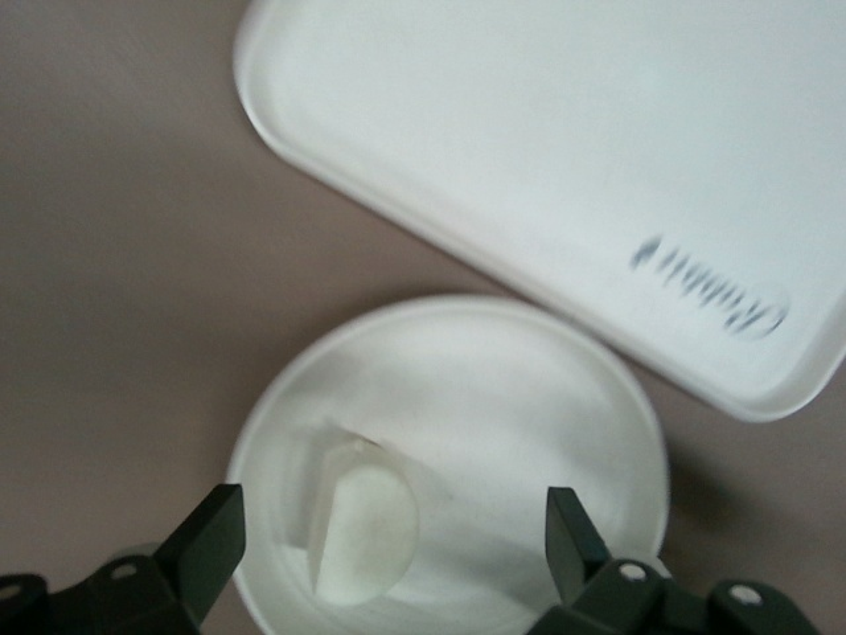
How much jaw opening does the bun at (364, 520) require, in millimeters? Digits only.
47
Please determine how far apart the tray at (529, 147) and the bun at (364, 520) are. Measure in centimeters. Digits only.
17.1
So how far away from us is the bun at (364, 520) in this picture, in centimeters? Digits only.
21.6
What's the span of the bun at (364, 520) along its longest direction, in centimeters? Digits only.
6.8
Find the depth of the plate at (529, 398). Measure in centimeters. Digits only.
23.3
